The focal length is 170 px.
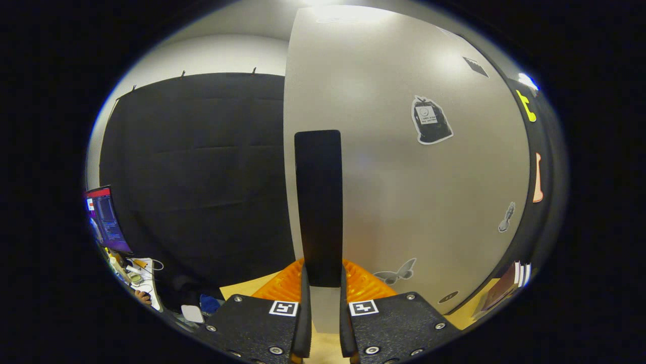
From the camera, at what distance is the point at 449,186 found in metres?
0.137

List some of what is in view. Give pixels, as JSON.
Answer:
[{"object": "grey cabinet door", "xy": [403, 167]}]
